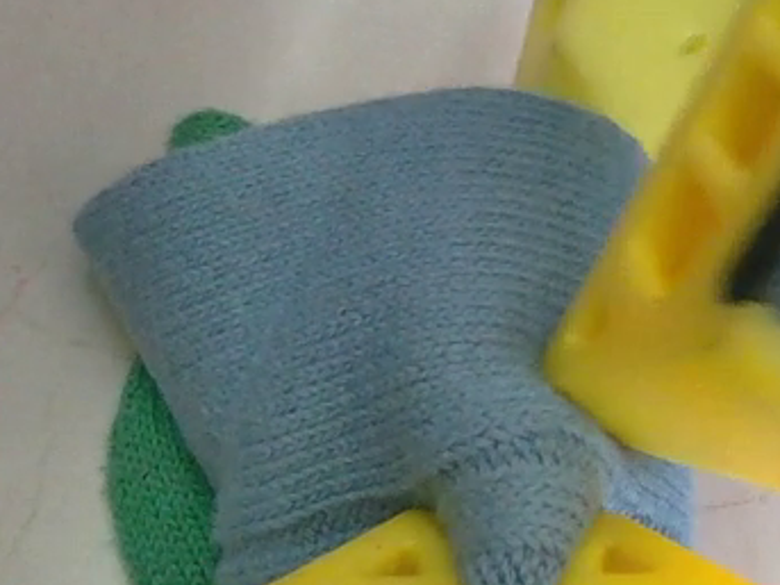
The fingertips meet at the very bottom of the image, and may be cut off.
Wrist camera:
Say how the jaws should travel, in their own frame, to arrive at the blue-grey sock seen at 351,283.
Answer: 0.7 in left, then 1.0 in up, then 0.6 in forward
